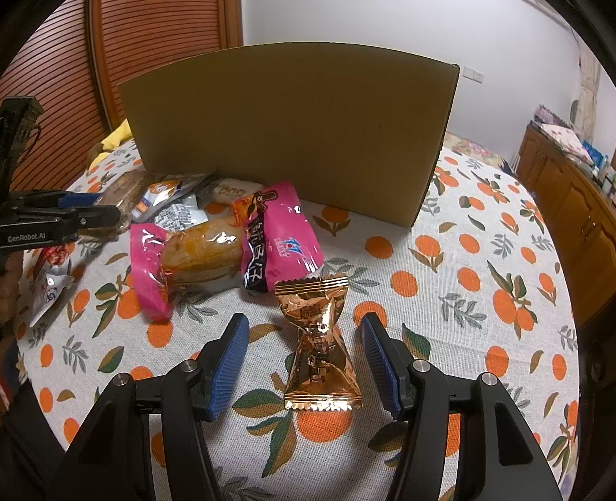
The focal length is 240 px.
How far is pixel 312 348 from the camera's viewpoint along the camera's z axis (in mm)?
104

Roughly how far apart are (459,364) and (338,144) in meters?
0.15

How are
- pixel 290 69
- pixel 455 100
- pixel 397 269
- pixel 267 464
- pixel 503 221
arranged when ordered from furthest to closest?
pixel 455 100
pixel 503 221
pixel 397 269
pixel 290 69
pixel 267 464

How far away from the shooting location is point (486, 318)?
12.1cm

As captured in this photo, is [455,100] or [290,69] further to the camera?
[455,100]

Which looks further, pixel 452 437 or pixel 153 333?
pixel 153 333

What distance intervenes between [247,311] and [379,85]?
14.4cm

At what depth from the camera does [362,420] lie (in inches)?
3.54

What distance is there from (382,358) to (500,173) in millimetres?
342

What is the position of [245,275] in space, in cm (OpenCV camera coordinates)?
(-3.4, 1.3, 12.9)

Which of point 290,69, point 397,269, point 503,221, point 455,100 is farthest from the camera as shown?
point 455,100

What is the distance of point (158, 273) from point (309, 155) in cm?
12.2

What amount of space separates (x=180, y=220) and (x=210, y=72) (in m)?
0.11

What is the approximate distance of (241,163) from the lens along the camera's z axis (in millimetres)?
186

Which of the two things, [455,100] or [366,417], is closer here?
[366,417]

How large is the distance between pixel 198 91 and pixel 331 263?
0.529ft

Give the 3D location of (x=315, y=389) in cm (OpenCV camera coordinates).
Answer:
(0.4, 6.1, 9.6)

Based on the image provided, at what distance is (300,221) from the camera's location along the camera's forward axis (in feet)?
0.46

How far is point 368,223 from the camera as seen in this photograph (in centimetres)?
17.7

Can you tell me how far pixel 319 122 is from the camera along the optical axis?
0.14m

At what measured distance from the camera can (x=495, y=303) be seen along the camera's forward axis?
12.8cm

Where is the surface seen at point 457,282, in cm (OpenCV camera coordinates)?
(10.0, 2.1, 14.1)

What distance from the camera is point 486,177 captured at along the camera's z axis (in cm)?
24.4
